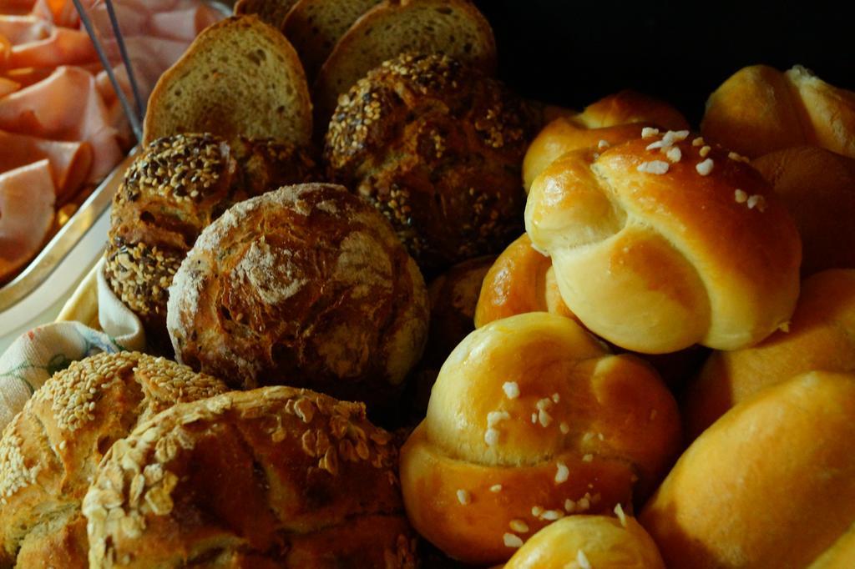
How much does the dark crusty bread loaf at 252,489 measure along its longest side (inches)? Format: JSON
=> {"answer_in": 3.9}
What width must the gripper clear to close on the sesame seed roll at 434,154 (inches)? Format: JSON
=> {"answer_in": 3.7}
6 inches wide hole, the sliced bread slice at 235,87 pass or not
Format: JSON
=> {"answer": true}
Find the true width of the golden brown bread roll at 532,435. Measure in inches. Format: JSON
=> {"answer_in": 3.6}
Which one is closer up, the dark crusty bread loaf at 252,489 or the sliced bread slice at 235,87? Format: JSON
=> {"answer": "dark crusty bread loaf"}
